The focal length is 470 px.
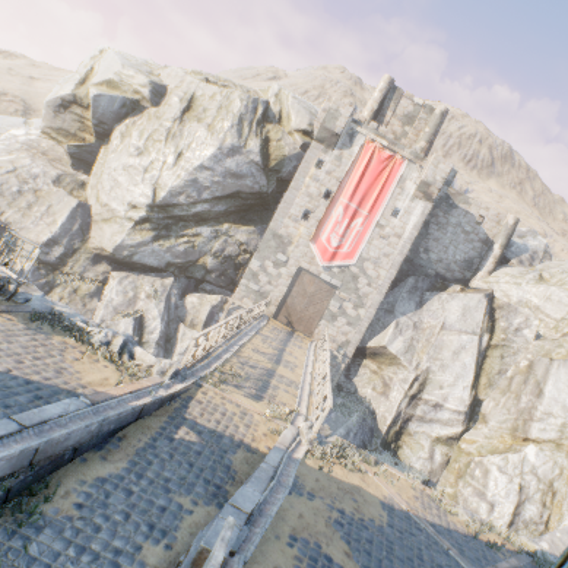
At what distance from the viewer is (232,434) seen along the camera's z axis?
12.3 meters

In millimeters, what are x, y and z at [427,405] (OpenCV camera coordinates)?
(9199, 7716, 28614)

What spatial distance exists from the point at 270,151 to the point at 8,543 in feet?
97.6

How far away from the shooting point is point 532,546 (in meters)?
12.8

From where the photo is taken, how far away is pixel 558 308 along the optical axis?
1136 inches

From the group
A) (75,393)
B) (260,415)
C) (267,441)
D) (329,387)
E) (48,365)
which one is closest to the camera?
(75,393)

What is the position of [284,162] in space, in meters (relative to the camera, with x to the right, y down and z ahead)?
(0.20, -8.48, 33.33)

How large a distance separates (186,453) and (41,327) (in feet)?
16.7

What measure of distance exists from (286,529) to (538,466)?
1936 centimetres

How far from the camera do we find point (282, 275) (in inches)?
1248

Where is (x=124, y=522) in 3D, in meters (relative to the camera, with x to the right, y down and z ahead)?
(-2.75, 4.21, 8.49)

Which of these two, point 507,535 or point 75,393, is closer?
point 75,393

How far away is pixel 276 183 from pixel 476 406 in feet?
65.8

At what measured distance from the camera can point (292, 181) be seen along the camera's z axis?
3142 centimetres

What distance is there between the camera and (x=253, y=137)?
3278 cm

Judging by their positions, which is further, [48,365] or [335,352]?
[335,352]

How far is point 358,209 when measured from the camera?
102ft

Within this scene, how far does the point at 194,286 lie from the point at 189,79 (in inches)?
603

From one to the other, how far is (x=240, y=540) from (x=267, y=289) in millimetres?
24563

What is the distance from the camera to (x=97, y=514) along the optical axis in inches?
331

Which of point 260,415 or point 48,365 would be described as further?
point 260,415

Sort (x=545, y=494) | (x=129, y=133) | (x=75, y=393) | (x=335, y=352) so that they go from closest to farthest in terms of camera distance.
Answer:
1. (x=75, y=393)
2. (x=545, y=494)
3. (x=335, y=352)
4. (x=129, y=133)

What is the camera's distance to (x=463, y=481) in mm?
24832
